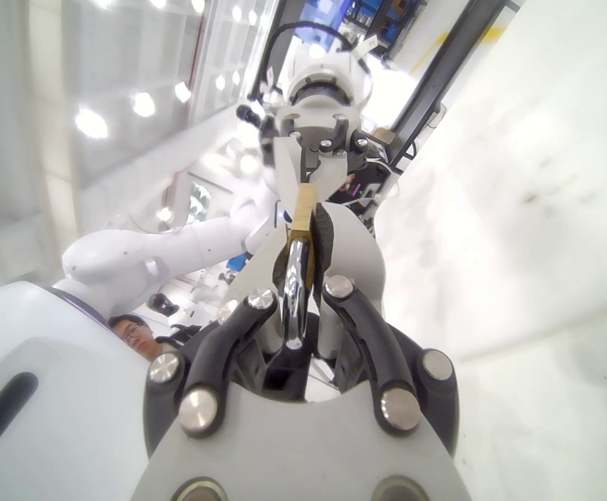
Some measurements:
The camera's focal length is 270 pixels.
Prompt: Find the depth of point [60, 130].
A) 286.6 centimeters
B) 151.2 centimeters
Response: A) 286.6 centimeters

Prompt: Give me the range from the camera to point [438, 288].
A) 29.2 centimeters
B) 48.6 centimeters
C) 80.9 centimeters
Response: A) 29.2 centimeters

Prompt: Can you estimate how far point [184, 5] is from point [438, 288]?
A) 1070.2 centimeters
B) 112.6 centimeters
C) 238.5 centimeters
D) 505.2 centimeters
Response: D) 505.2 centimeters

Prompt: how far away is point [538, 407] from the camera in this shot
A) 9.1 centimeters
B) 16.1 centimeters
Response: B) 16.1 centimeters

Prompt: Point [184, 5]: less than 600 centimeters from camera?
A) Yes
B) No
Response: A) Yes

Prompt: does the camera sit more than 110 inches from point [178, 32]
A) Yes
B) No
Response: A) Yes

